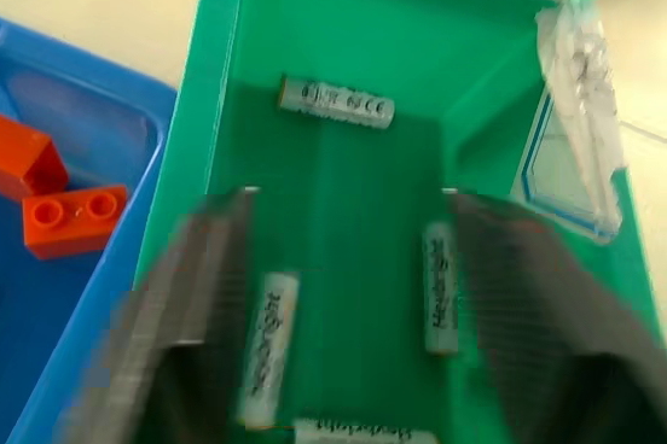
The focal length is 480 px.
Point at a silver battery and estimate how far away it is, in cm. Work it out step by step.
Location: (312, 97)
Edges: (282, 91), (393, 113)
Span in the image = √((393 - 282)² + (113 - 91)²) = 113 px
Real span ≈ 5.2 cm
Depth = focal length × real span / span in the image = 480 × 5.2 / 113 = 22.1 cm
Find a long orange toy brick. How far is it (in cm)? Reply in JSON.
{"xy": [73, 222], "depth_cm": 15.5}
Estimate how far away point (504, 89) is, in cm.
18.1
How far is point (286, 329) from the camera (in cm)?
16.4
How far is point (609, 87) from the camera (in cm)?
14.1
